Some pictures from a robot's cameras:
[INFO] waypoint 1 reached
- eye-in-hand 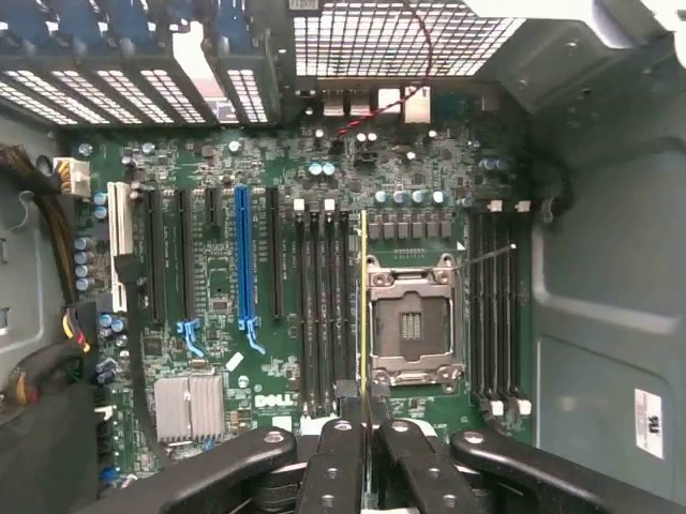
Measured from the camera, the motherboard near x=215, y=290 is 11.6 in away.
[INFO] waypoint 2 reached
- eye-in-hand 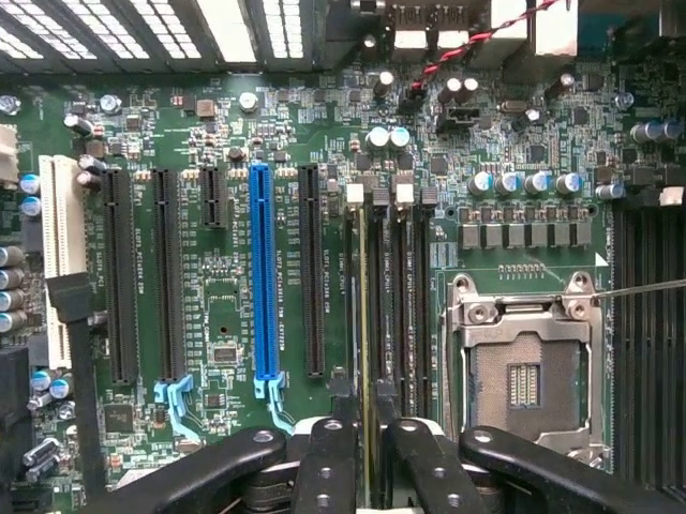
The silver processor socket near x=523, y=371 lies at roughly 7.5 in from the camera.
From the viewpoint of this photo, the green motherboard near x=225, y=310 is 7.3 in away.
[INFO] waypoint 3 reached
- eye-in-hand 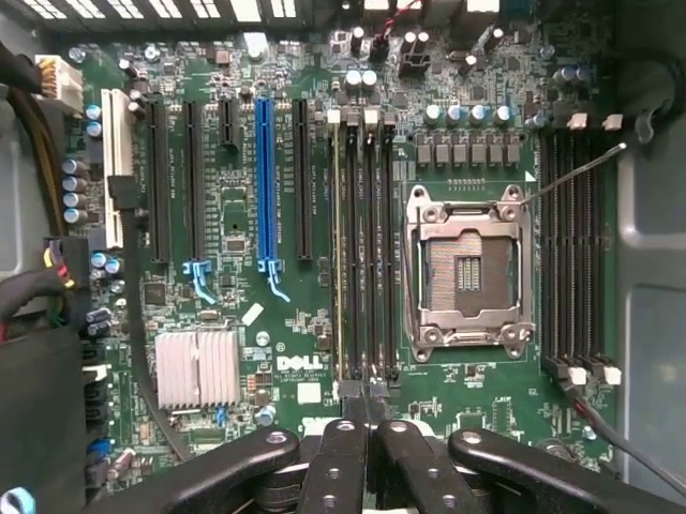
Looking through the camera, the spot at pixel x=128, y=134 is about 9.2 in away.
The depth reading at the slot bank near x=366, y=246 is 9.5 in.
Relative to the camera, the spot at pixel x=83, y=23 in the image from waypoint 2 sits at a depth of 5.5 in.
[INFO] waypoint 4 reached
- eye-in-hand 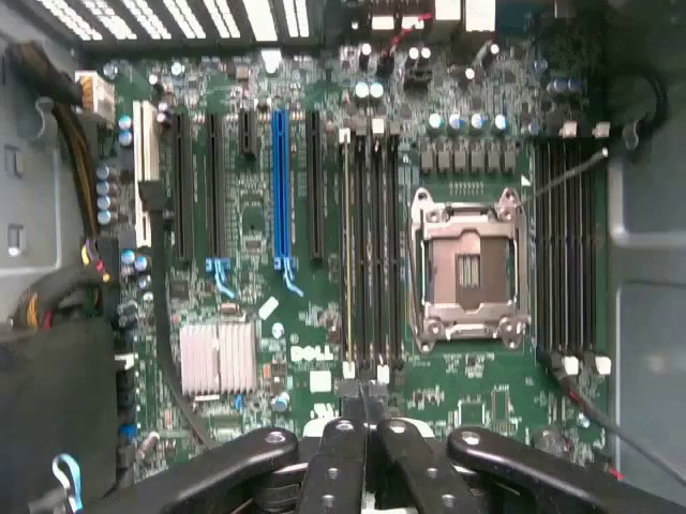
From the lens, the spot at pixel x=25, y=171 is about 8.3 in away.
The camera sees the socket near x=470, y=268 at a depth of 10.4 in.
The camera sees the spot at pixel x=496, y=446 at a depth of 3.8 in.
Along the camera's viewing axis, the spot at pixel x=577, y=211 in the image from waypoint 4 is 10.5 in out.
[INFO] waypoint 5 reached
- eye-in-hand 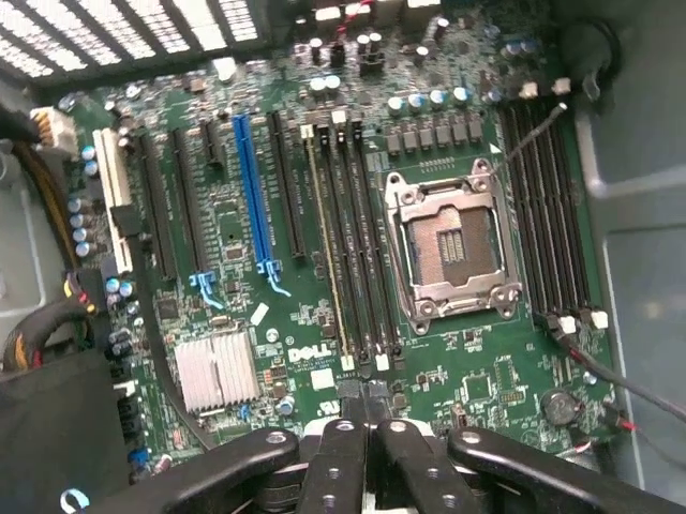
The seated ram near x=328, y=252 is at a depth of 10.2 in.
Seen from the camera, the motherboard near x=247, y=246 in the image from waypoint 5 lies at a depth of 10.4 in.
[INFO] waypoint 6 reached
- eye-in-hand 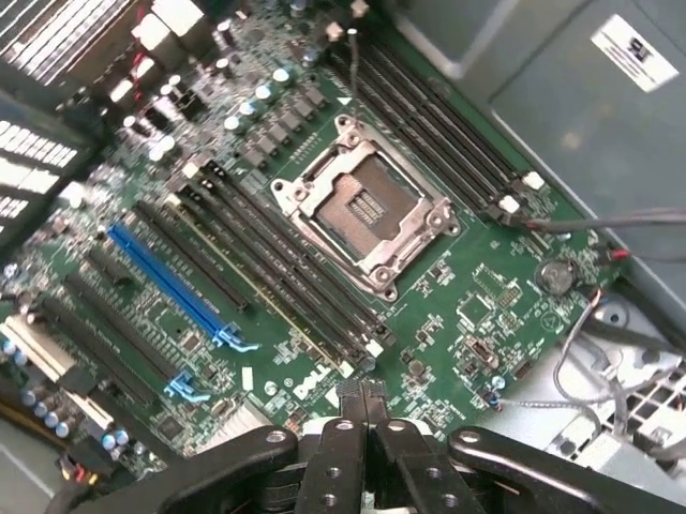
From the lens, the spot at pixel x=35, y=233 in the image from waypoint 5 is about 9.4 in away.
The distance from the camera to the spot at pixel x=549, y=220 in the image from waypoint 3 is 9.6 in.
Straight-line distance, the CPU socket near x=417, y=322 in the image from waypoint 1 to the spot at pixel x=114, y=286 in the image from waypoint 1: 8.2 in.
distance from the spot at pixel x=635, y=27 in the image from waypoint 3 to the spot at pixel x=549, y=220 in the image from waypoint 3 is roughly 4.5 in
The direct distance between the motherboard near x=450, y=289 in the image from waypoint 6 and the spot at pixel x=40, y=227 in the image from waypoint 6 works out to 10.0 in.
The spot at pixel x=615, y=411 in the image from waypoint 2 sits 7.7 in from the camera.
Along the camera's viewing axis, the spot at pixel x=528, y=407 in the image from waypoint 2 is 7.5 in out.
